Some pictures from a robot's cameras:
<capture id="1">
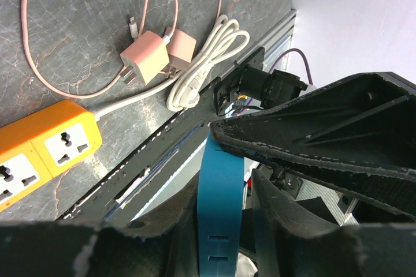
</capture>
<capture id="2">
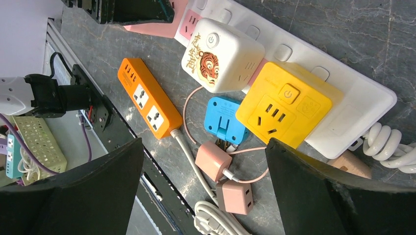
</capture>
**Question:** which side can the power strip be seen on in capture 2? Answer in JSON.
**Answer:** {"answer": "right"}

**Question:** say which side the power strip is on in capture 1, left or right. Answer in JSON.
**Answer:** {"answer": "left"}

